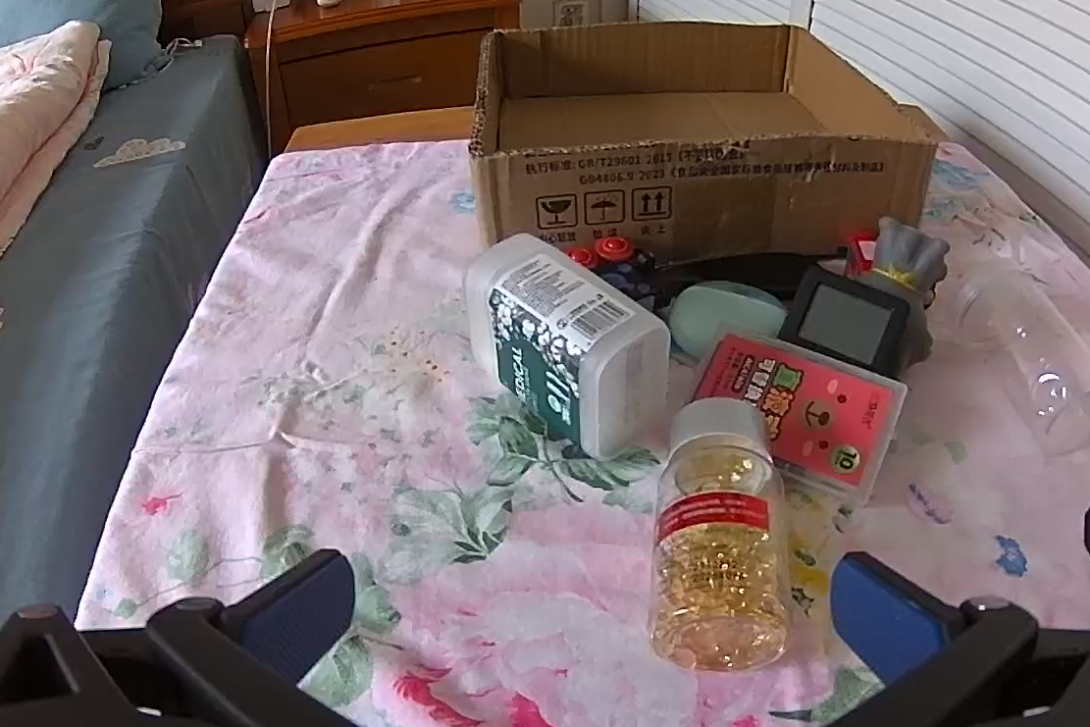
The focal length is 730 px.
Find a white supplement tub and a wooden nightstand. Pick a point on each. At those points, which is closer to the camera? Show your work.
White supplement tub: at (564, 344), depth ≈ 26.9 cm
Wooden nightstand: at (397, 30), depth ≈ 110.6 cm
Comparison: 26.9 < 110.6
Answer: white supplement tub
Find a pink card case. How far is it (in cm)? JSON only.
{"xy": [800, 413], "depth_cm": 29.2}
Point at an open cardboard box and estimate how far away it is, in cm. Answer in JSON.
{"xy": [701, 187], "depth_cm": 36.3}
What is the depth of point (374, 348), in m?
0.350
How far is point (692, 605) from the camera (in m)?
0.216
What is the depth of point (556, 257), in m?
0.299
